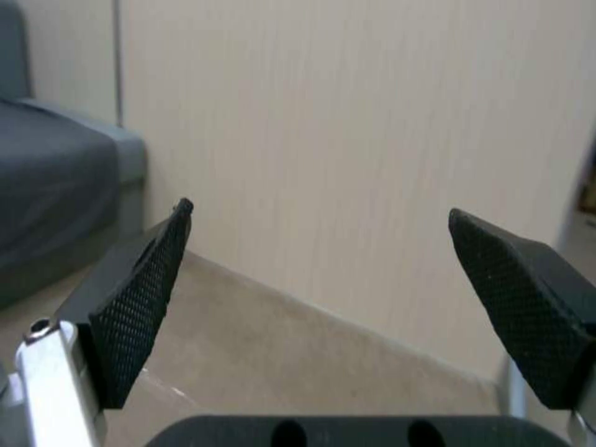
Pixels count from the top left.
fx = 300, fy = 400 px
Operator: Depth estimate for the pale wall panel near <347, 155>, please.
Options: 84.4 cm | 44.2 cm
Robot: 84.4 cm
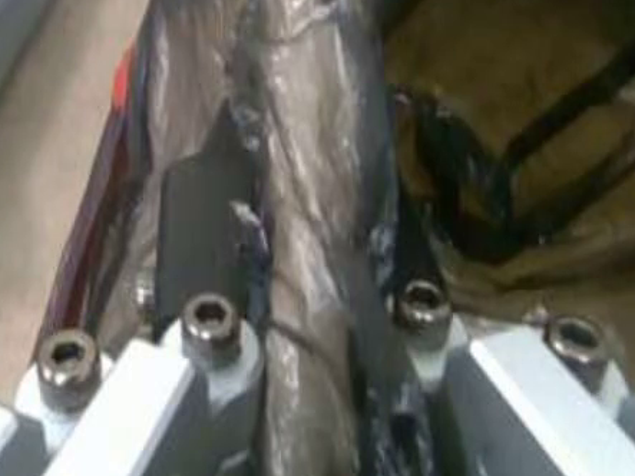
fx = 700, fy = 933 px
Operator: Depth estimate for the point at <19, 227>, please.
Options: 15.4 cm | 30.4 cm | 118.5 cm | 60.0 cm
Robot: 60.0 cm
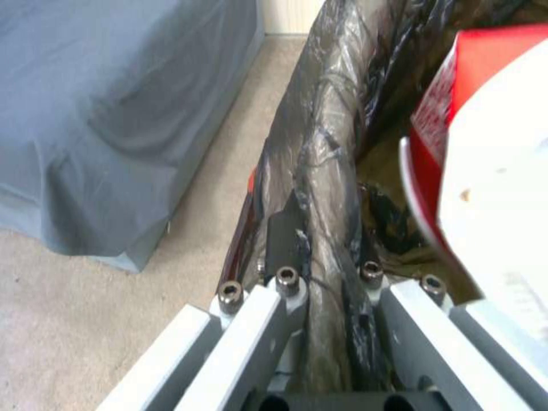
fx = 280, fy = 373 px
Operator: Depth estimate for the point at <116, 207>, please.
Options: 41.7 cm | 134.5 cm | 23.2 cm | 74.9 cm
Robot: 41.7 cm
